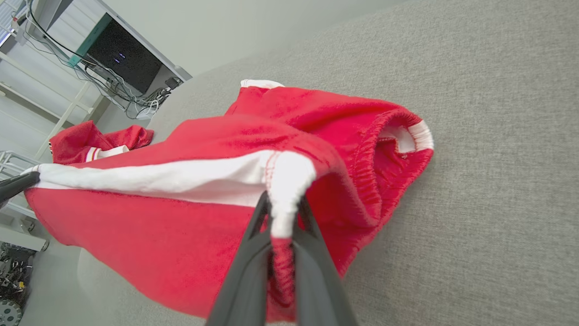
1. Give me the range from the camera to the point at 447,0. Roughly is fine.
28 centimetres.
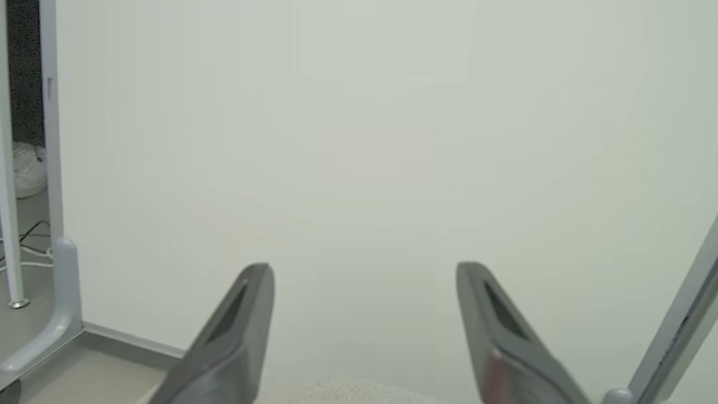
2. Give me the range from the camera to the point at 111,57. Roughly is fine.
67 centimetres.
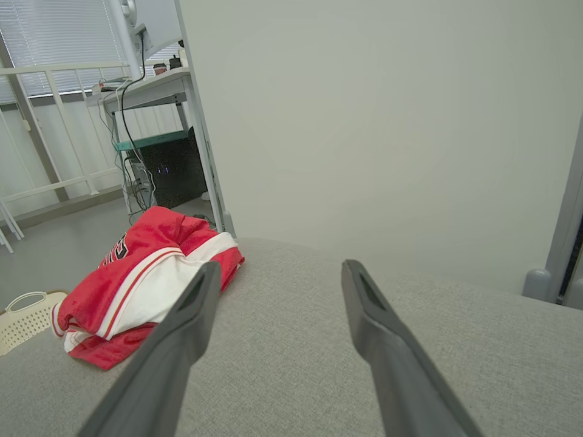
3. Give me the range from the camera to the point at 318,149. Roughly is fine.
78 centimetres.
